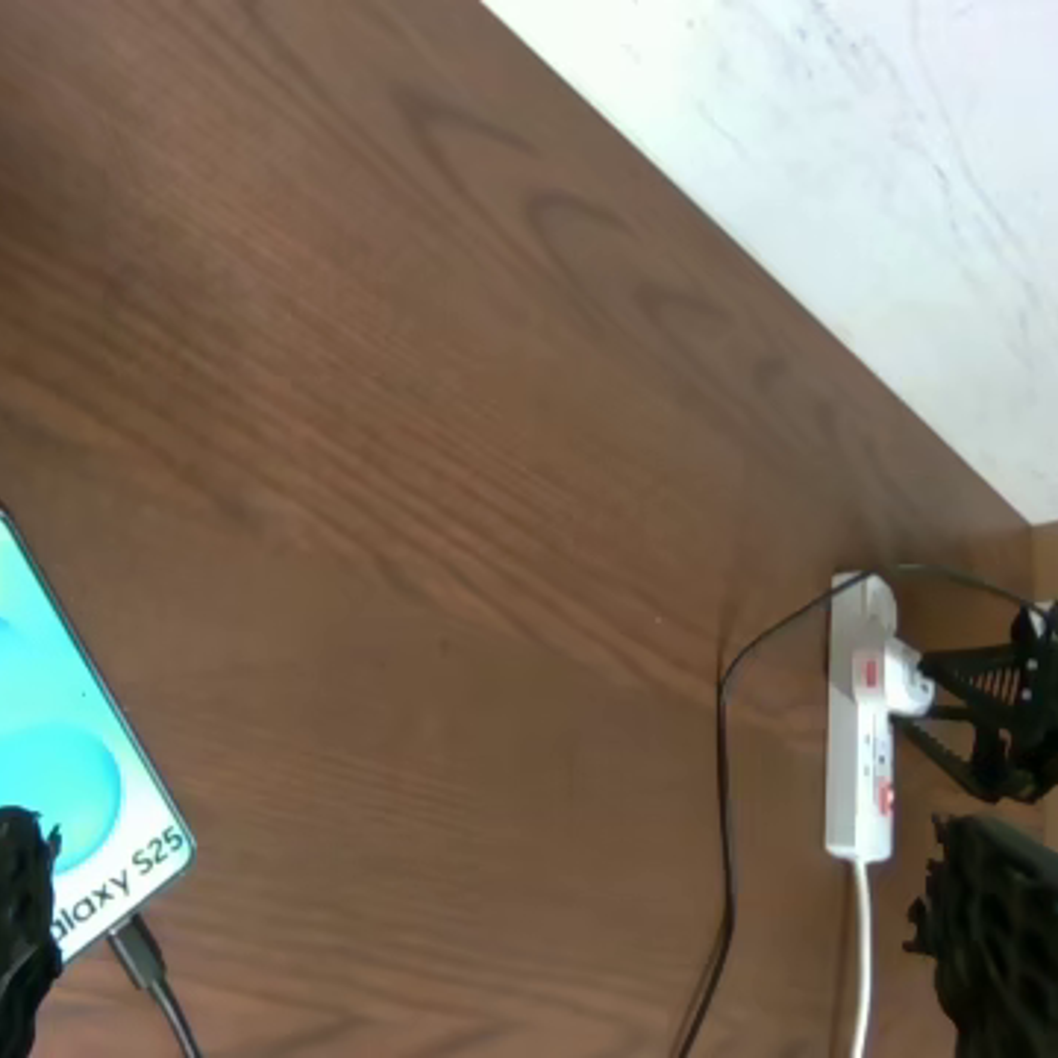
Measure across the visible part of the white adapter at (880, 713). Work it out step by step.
Physical size ≈ 20.0 cm
Endpoints: (877, 859), (883, 580)
Size in pixels = √((883 - 877)² + (859 - 580)²) = 279 px
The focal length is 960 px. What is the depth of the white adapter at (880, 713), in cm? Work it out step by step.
Depth = focal length · physical size / size in pixels = 960 · 20.0 / 279 = 68.8 cm
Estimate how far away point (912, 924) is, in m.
0.727
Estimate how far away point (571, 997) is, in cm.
47.5
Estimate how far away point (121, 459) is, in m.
0.359
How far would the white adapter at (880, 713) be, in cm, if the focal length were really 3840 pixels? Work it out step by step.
Depth = focal length · physical size / size in pixels = 3840 · 20.0 / 279 = 275.3 cm
